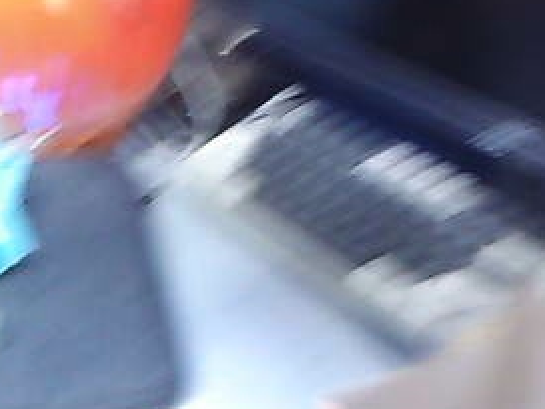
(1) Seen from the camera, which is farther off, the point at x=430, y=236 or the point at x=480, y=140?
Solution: The point at x=430, y=236 is further away.
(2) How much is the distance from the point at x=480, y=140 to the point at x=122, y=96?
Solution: That's roughly 39.6 cm.
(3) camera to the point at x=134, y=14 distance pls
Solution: That's 23.7 cm.
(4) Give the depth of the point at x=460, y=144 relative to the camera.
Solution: It's about 77.4 cm away.
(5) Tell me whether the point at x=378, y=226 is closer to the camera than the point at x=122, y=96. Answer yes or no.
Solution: No
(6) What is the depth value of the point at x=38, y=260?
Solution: 68.8 cm, roughly.
